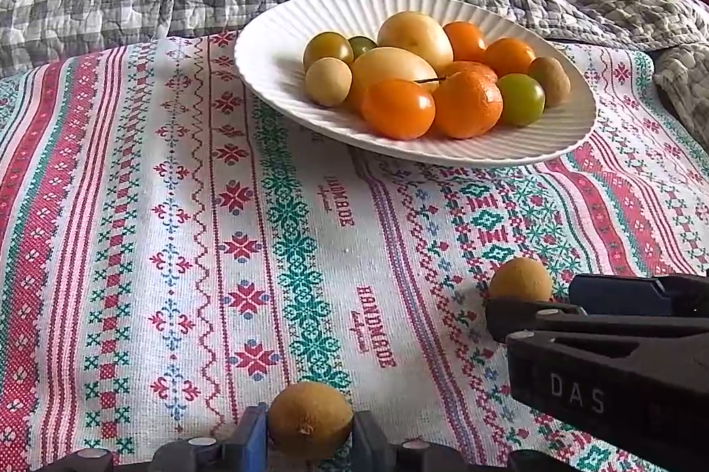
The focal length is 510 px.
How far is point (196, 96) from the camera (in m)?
0.28
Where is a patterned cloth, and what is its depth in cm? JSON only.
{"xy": [105, 248], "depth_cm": 21.1}
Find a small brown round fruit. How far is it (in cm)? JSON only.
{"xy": [522, 279], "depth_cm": 19.1}
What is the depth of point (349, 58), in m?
0.26
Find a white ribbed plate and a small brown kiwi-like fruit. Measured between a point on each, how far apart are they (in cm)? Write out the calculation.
White ribbed plate: pixel (272, 43), depth ≈ 27.4 cm
Small brown kiwi-like fruit: pixel (310, 417), depth ≈ 14.5 cm
Difference across the image ≈ 18.9 cm
Depth difference = 27.4 - 14.5 = 12.9 cm
Straight-line distance = √(difference across the image² + depth difference²) = √(18.9² + 12.9²) = 22.9 cm
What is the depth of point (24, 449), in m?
0.15
